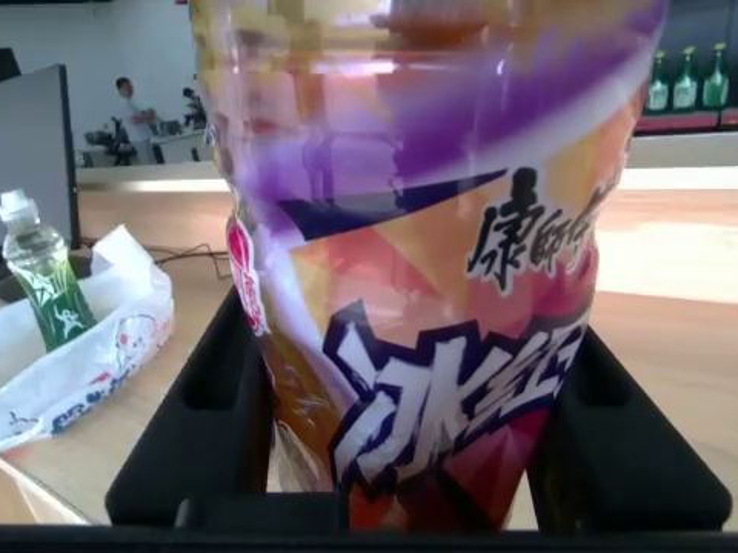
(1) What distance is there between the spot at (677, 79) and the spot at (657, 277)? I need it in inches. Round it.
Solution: 55
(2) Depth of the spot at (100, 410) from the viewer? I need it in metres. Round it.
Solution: 0.45
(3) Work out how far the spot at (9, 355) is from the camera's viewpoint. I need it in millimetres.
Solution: 555
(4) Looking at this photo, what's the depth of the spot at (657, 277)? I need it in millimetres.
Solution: 464
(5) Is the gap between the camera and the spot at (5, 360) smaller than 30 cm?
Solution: No.
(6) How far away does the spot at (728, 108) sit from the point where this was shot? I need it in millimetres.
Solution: 1502
